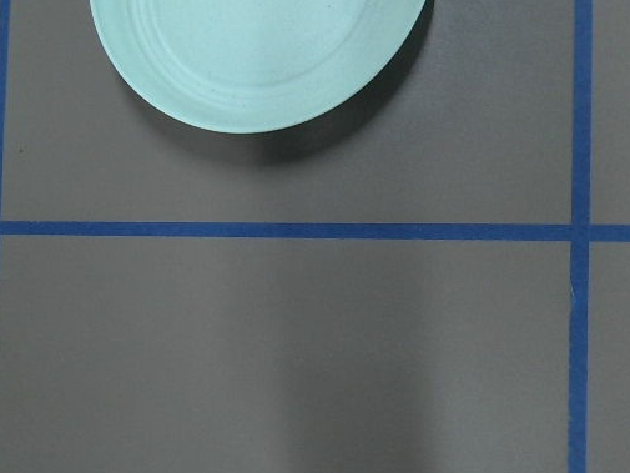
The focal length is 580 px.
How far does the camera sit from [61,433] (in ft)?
1.334

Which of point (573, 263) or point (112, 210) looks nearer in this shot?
point (573, 263)

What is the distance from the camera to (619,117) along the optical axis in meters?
0.355

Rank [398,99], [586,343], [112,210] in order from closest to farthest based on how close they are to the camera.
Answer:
[586,343]
[398,99]
[112,210]

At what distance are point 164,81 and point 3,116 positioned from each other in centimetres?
14.3

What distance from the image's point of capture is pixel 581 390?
34.9 cm

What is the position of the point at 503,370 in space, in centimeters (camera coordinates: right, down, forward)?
(11.6, 8.2, 35.7)

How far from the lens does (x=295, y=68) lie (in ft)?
1.263

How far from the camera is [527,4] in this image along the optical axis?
368 mm

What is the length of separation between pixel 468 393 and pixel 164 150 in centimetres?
26.1

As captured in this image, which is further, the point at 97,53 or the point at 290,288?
the point at 97,53

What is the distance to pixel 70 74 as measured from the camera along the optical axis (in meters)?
0.422

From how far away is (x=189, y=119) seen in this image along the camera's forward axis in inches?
14.63

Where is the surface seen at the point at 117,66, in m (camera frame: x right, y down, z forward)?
(-0.130, -0.112, 0.379)

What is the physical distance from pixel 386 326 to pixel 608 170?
0.162m

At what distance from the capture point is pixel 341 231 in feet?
1.244

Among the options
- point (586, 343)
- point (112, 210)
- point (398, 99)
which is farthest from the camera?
point (112, 210)

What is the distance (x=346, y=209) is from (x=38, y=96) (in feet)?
0.815

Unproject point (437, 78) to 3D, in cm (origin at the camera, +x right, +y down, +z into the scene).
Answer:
(7.7, -10.0, 37.4)

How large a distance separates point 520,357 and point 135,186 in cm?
28.1

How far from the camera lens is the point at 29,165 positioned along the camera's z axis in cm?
42.3

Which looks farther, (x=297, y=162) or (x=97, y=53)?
(x=97, y=53)

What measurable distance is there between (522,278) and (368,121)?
13.8cm
